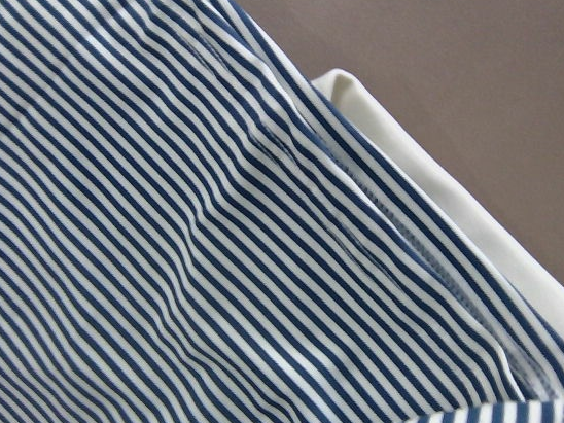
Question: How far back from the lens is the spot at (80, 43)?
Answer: around 213 millimetres

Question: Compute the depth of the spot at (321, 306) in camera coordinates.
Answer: around 195 millimetres

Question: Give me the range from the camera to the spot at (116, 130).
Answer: around 213 millimetres

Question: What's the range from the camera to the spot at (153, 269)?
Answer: around 211 millimetres

